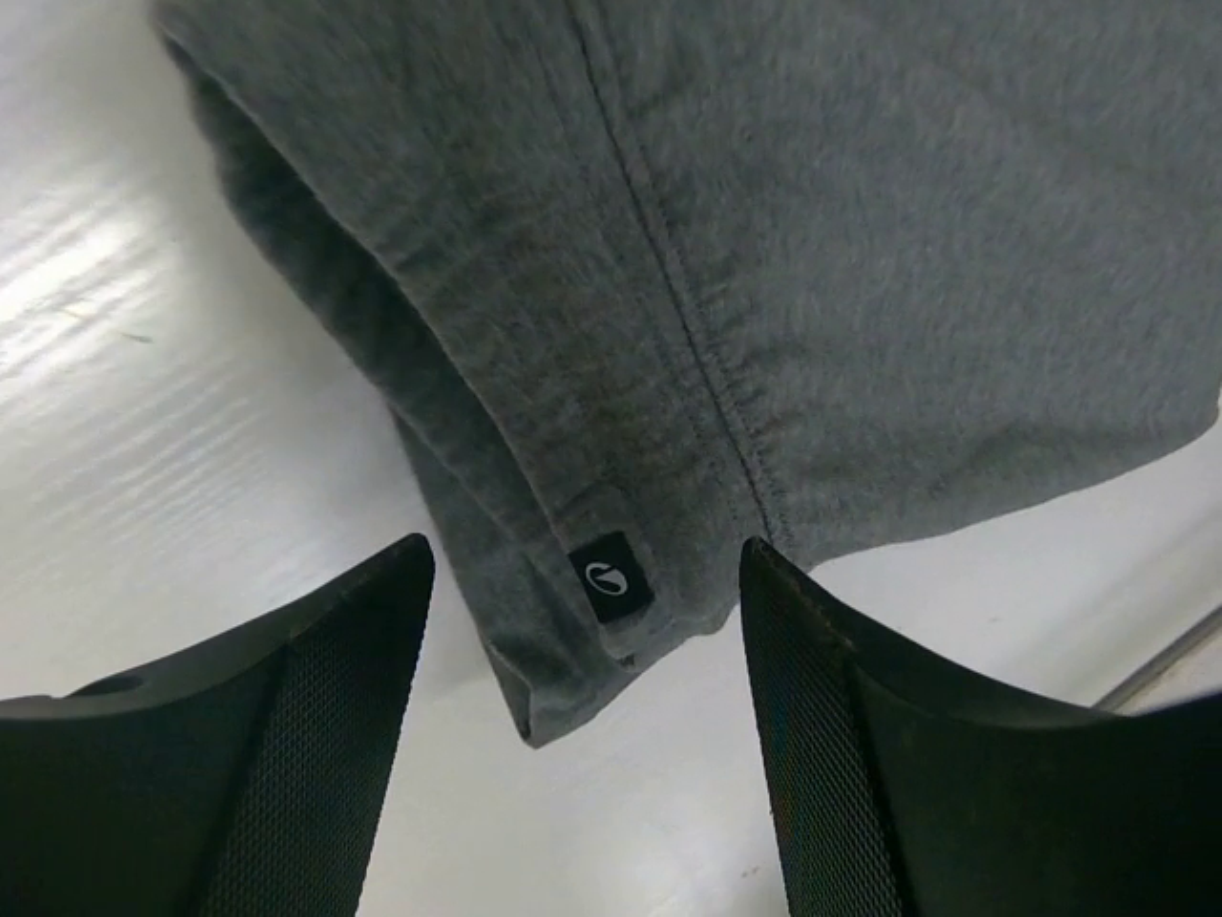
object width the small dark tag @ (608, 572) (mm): 14
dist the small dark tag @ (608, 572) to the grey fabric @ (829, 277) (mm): 87
